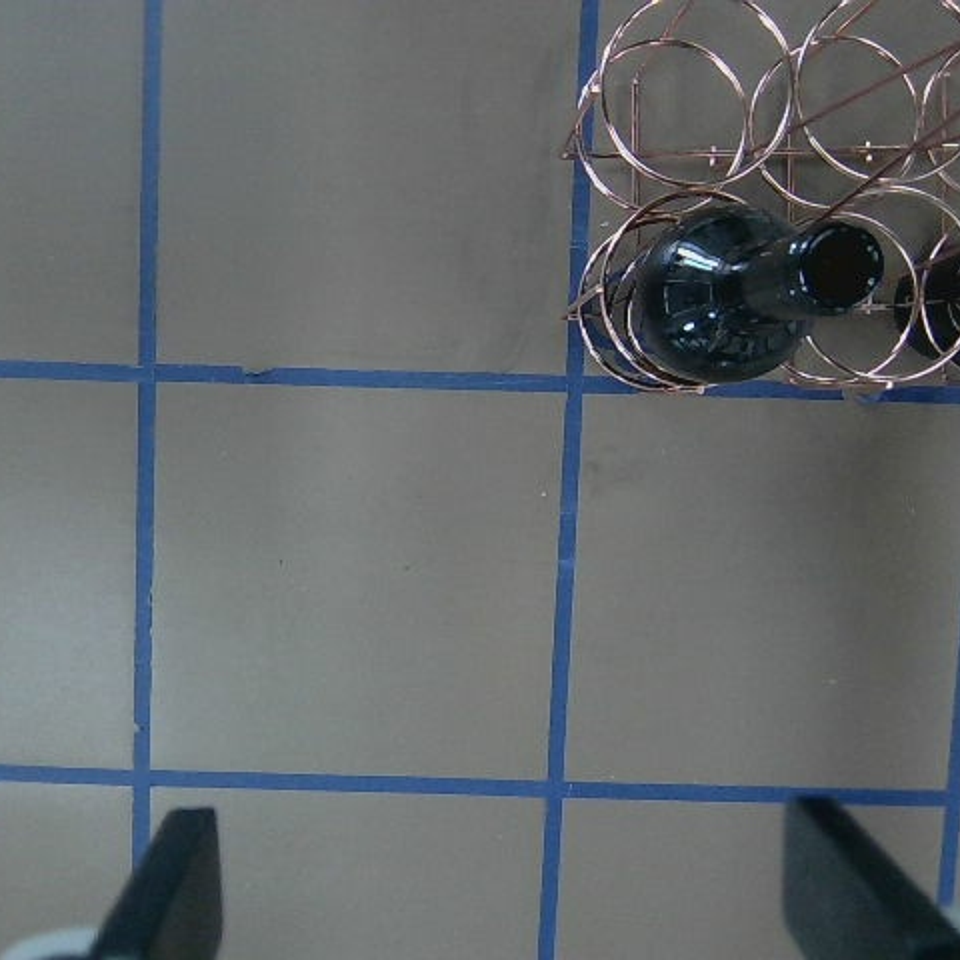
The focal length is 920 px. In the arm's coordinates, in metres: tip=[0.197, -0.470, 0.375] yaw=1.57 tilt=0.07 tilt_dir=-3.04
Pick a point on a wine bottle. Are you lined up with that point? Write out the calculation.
Wine bottle: pixel (741, 295)
Going straight down, the gripper lands at: (454, 563)
Offset right in the image ≈ 0.102 m
Offset up in the image ≈ 0.119 m
Image right, in the arm's axes = (cos(yaw), sin(yaw)) = (cos(1.57), sin(1.57)) = (0.001, 1.000)
Image up, in the arm's axes = (-sin(yaw), cos(yaw)) = (-1.000, 0.001)
Move = offset right × image right + offset up × image up = 0.102 × (0.001, 1.000) + 0.119 × (-1.000, 0.001) = (-0.119, 0.102) m
New position = tip + move = (0.197, -0.470) + (-0.119, 0.102) = (0.078, -0.368) m
Distance to move = √((-0.119)² + 0.102²) = 0.157 m
Lined up (within 0.02 m)? 0.157 ≥ 0.02, so no
